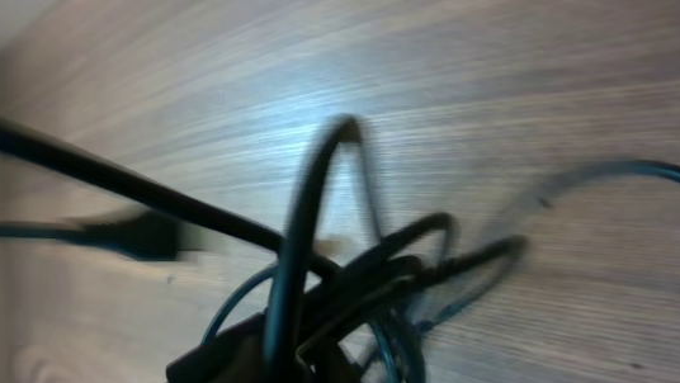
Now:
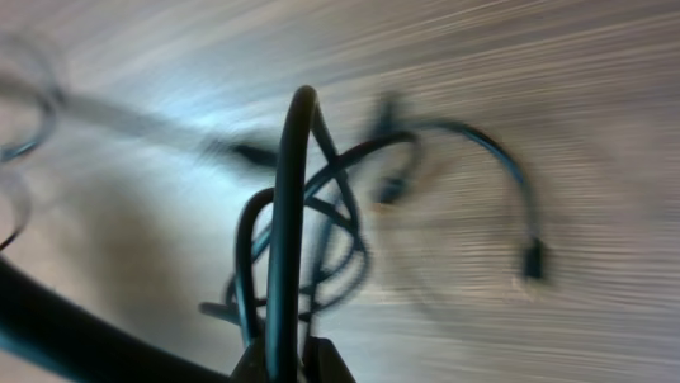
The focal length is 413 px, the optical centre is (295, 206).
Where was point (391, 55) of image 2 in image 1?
[661, 60]
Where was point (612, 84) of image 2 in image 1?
out of view
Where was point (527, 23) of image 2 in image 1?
out of view
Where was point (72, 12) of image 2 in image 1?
out of view
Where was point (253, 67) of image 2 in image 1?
[445, 66]
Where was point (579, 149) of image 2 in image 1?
out of view
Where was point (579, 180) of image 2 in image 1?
out of view
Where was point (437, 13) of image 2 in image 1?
out of view
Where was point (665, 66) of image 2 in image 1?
out of view
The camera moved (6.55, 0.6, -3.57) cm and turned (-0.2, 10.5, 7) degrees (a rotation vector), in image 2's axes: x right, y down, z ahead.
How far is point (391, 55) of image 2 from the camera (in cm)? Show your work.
In image 1: (661, 60)
Lens distortion: small
Without the rotation = (661, 60) rotated by (0.2, -10.5, -7) degrees = (527, 43)
Parallax in x = 527 - 391 = 136 px
Pixels from centre = 527 - 295 = 232 px
Depth = (focal length · move right - pixels from centre · move ahead) / parallax = (413 · 6.55 - 232 · (-3.57)) / 136 = (2705.15 - (-828.24)) / 136 = 3533.39 / 136 = 26.0 cm
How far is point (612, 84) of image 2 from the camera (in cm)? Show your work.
In image 1: out of view, so can't triangulate
Depth by eye ≈ 20.6 cm
